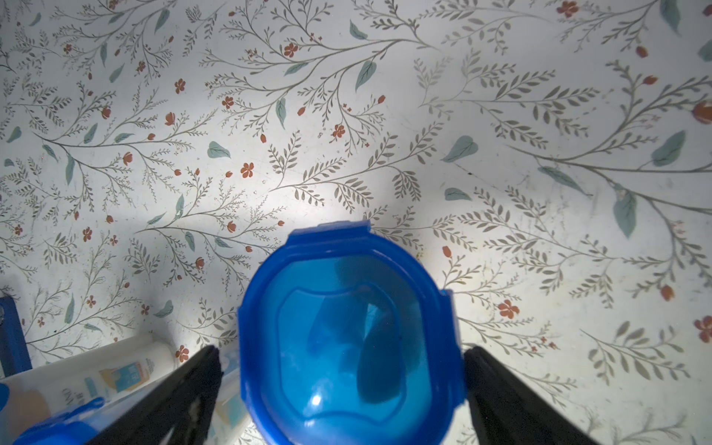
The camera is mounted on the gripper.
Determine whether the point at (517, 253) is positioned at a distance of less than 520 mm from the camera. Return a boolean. true
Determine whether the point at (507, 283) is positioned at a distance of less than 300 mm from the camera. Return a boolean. true
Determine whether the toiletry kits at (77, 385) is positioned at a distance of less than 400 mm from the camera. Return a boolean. true
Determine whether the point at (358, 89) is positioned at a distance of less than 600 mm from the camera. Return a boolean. true
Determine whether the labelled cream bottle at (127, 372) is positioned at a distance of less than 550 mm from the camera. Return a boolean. true
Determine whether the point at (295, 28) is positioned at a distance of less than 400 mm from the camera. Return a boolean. true
